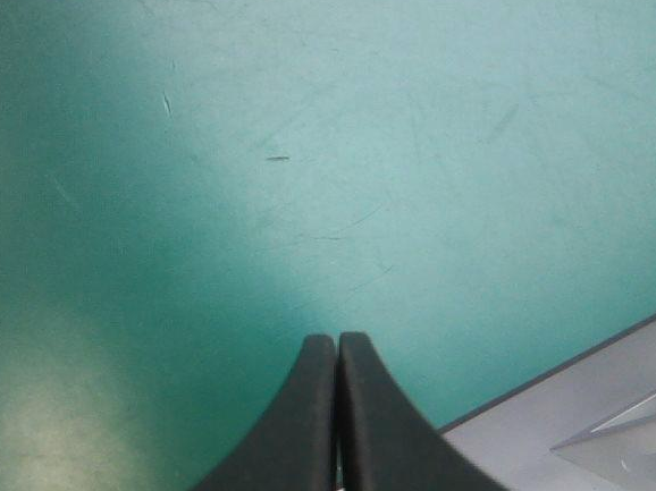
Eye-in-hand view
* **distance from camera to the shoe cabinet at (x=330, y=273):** no shoe cabinet visible
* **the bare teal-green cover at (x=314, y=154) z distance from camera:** 236 millimeters
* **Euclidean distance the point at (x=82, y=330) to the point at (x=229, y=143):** 94 millimeters
